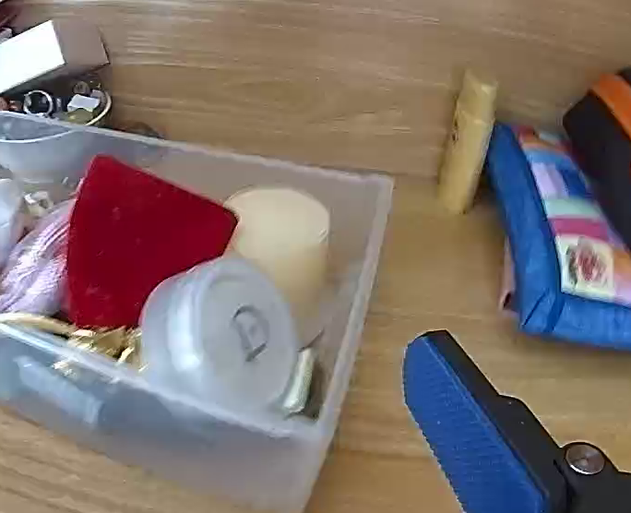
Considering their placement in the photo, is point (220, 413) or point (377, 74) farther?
point (377, 74)

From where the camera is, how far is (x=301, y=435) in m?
0.17

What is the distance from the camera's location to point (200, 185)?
0.32 meters

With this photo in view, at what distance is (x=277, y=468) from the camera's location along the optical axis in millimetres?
194

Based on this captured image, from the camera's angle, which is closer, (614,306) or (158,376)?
(158,376)

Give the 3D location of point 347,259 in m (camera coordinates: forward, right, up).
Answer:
(0.329, 0.018, -0.002)

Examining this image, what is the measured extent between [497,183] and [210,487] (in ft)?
0.86

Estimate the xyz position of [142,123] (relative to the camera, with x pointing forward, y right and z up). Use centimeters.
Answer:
(43.3, -13.7, 10.7)

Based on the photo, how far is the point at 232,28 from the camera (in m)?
0.39

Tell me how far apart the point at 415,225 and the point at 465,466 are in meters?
0.32

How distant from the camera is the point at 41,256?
0.697 feet

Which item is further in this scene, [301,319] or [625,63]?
[625,63]

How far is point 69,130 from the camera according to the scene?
1.038 ft

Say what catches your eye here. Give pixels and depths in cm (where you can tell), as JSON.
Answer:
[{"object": "blue patterned fabric pouch", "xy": [578, 267], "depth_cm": 28.8}, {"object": "cream cylindrical candle", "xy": [283, 239], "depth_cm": 26.2}, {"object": "round frosted plastic jar", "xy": [219, 331], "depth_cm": 21.1}, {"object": "small yellow tube", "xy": [468, 142], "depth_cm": 38.3}, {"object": "clear plastic rectangular storage bin", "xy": [320, 423]}, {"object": "red velvet pouch", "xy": [140, 239], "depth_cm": 22.4}]

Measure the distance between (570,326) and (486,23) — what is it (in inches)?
8.82

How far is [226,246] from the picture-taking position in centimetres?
25.1

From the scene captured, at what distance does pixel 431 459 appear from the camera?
0.26 metres

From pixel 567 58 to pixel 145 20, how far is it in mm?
326
